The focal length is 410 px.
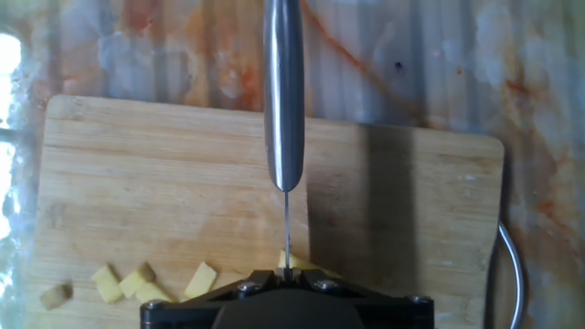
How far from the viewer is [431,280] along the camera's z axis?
0.983ft

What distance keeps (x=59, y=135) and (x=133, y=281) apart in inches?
4.65

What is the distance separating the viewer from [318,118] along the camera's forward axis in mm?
318

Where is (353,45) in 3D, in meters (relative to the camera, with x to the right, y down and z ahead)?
(0.045, -0.090, 0.321)

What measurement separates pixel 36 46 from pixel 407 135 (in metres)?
0.290

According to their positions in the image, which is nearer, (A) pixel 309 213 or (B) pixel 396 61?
(A) pixel 309 213

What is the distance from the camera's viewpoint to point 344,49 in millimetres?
321

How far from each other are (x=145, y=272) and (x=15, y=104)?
0.538 feet

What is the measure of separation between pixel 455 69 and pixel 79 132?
0.285 meters

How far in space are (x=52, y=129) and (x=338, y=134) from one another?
8.16 inches

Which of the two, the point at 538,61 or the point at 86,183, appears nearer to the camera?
the point at 86,183

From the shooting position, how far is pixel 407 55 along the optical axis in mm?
321

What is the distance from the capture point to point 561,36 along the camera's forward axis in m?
0.322

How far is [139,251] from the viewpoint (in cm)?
29.8

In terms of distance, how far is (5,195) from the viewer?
315 mm

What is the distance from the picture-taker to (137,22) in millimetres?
320

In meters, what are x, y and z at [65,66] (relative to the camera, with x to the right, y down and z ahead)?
(-0.176, -0.073, 0.318)

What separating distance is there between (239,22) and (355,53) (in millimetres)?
93

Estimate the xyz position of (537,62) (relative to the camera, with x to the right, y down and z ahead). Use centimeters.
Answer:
(18.7, -7.6, 32.2)

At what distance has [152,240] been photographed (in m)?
0.298
